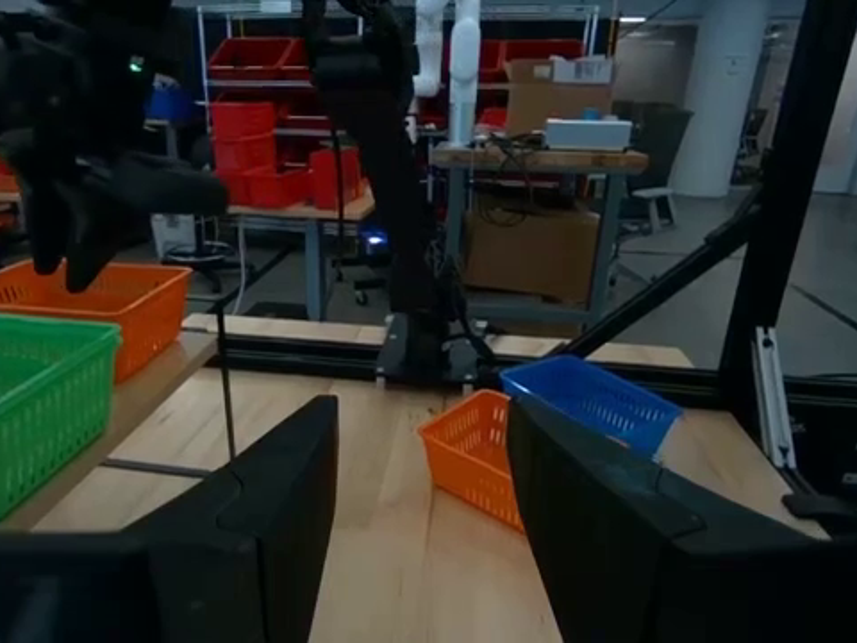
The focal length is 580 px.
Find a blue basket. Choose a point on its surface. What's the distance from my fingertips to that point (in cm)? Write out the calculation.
Where the fingertips would meet: at (433, 428), depth ~ 11.0 cm
Blue basket: at (600, 400), depth ~ 64.8 cm
Forward = object depth - fingertip depth = 64.8 - 11.0 = 53.8 cm
Right of the fingertips ~ 23.8 cm
Down from the fingertips ~ 6.4 cm
Total distance = sqrt(forward**2 + right**2 + down**2) = sqrt(53.8**2 + 23.8**2 + 6.4**2) = 59.2 cm
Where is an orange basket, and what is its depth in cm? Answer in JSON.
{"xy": [9, 286], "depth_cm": 44.8}
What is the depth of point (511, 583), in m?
0.444
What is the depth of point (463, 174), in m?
2.344
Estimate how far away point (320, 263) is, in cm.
276.6
